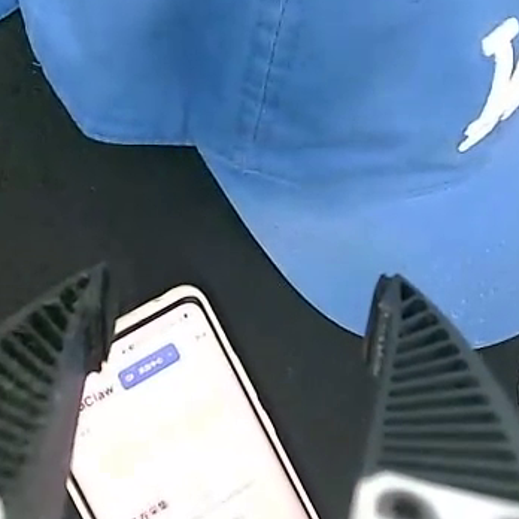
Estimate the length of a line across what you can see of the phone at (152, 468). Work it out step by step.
True size: about 7.4 cm
Edges: (76, 507), (266, 412)
Apparent size = sqrt((266 - 76)^2 + (507 - 412)^2) = 212 px
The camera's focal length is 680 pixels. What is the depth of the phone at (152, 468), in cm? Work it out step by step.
Distance = focal length * true size / apparent size = 680 * 7.4 / 212 = 23.7 cm
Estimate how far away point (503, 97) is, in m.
0.203
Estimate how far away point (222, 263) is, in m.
0.250
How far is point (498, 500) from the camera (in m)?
0.076
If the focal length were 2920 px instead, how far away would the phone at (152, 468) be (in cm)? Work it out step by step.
Distance = focal length * true size / apparent size = 2920 * 7.4 / 212 = 101.9 cm
